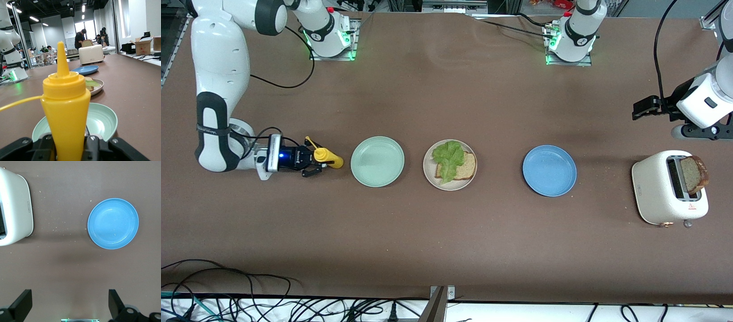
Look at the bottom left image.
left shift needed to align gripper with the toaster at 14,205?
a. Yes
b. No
a
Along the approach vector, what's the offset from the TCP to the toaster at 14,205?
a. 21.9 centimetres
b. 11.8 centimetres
a
